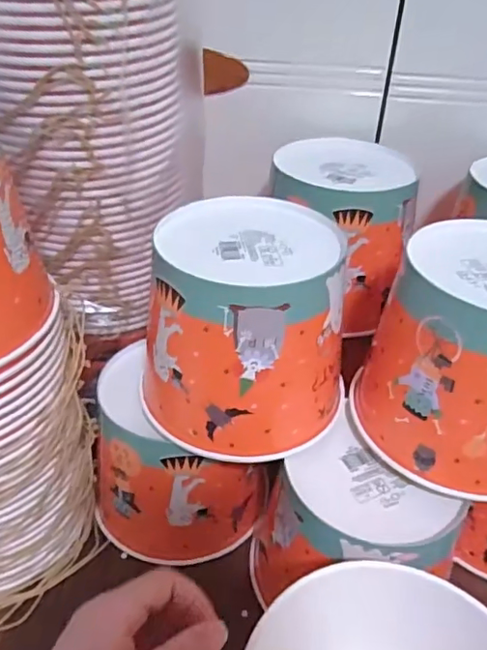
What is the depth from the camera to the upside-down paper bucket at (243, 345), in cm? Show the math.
Opposite edges: (243, 195), (243, 463)
Actual size across the line of sight ≈ 19.9 cm
Apparent size = 463 − 195 = 268 px
Focal length ≈ 560 px
Distance = focal length × actual size ÷ apparent size = 560 × 19.9 ÷ 268 = 41.6 cm
